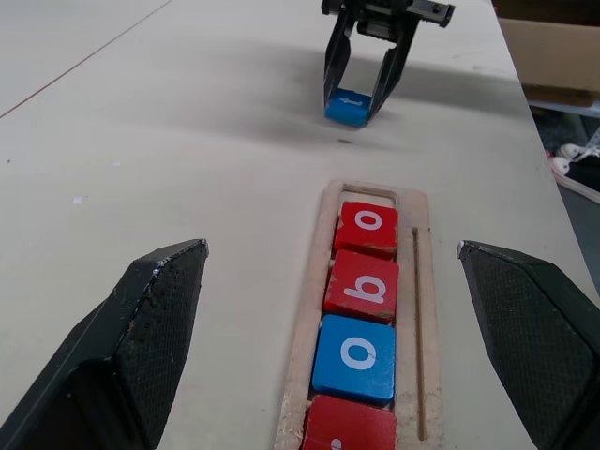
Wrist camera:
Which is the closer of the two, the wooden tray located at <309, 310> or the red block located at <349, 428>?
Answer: That would be the red block.
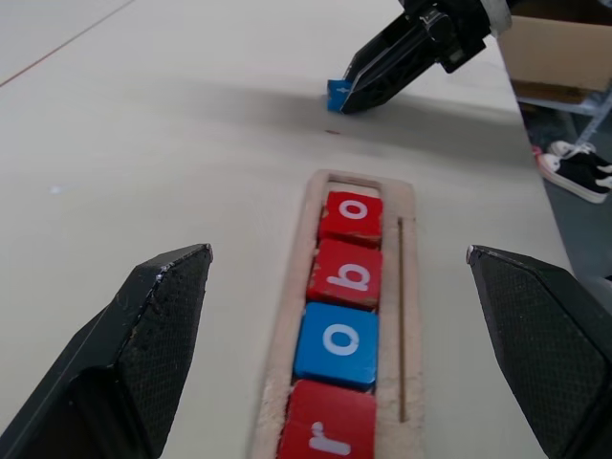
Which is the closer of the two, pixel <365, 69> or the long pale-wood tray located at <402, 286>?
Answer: That would be the long pale-wood tray located at <402, 286>.
